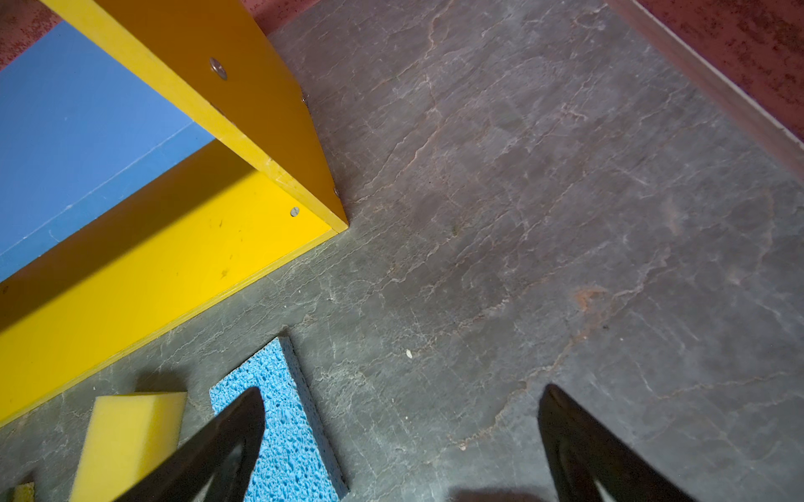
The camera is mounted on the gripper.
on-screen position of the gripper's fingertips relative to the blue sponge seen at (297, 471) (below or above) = above
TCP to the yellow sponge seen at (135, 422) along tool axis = 8.3 centimetres
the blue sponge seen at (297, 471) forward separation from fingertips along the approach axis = 5.0 centimetres
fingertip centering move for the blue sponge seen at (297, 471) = 7.2 centimetres left, 13.6 centimetres down
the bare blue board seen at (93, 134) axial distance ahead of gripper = 10.0 centimetres
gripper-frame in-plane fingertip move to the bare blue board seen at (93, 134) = 16.8 centimetres left, 7.0 centimetres up
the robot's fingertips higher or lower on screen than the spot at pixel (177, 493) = higher
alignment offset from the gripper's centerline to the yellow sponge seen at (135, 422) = 21.7 centimetres left, 13.8 centimetres down
